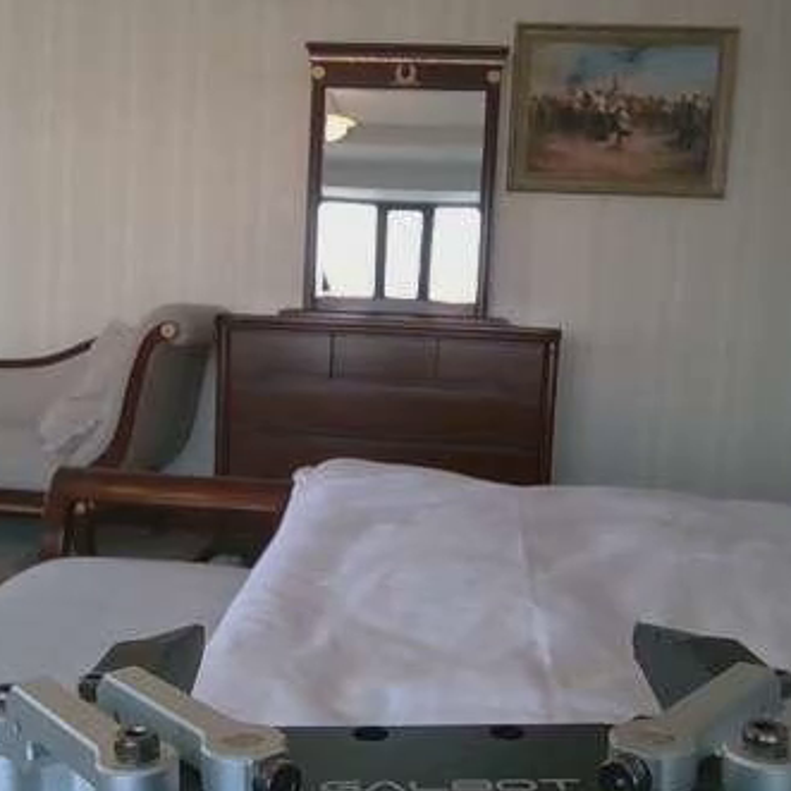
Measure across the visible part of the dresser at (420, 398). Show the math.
Actual size ≈ 110.2 cm
Edge pixels: (219, 393), (553, 402)
Apparent size = √((553 - 219)² + (402 - 393)²) = 334 px
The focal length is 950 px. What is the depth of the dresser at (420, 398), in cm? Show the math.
Distance from the camera = focal length · actual size / apparent size = 950 · 110.2 / 334 = 313.4 cm
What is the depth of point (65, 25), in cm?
351.2
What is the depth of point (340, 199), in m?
3.479
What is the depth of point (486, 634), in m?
0.836
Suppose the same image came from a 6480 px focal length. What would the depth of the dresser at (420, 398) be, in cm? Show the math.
Distance from the camera = focal length · actual size / apparent size = 6480 · 110.2 / 334 = 2138.0 cm
